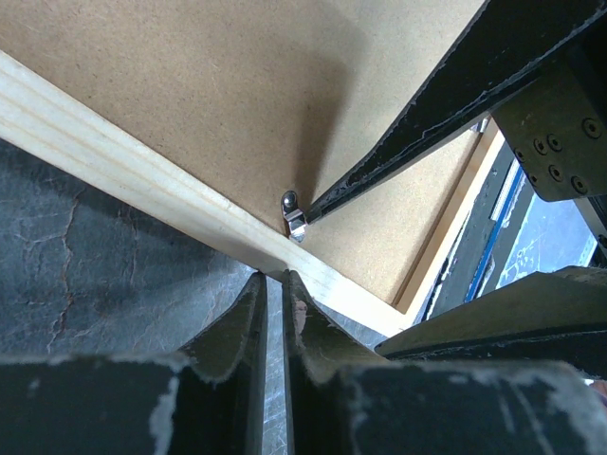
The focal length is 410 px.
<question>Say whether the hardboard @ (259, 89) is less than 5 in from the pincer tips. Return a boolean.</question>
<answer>True</answer>
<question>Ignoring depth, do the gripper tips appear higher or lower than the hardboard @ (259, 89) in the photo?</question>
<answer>Lower</answer>
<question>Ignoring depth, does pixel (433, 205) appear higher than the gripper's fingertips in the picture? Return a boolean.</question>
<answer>True</answer>
